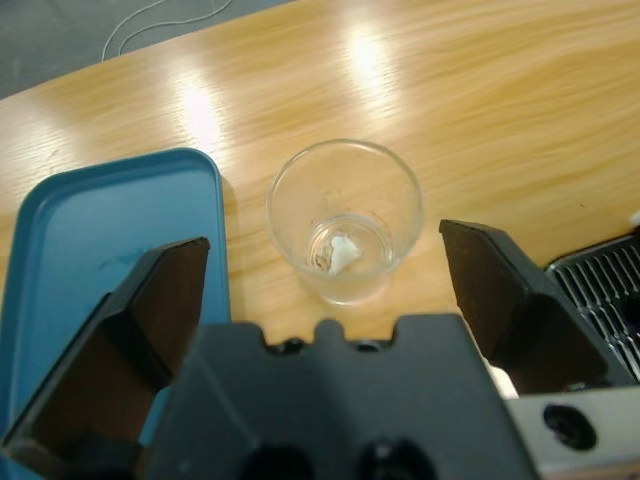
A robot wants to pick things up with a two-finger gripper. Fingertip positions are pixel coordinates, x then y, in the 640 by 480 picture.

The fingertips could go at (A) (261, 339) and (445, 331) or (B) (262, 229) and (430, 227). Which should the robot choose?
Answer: B

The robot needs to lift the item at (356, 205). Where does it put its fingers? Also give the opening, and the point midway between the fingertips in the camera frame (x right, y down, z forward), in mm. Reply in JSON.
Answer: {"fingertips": [[261, 233], [429, 221]], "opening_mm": 90, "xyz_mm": [9, -17, 158]}

